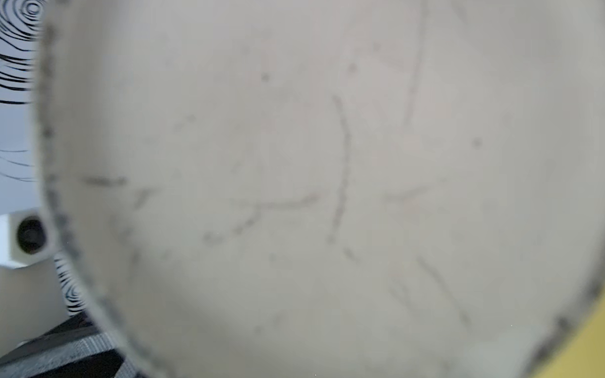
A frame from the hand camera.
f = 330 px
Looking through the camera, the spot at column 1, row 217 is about 0.202 meters away.
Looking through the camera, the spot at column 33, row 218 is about 0.216 meters away.
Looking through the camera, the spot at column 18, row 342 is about 0.203 meters away.
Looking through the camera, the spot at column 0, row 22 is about 0.574 meters away.
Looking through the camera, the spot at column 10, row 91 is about 0.596 meters away.
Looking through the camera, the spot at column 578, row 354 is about 0.174 meters away.
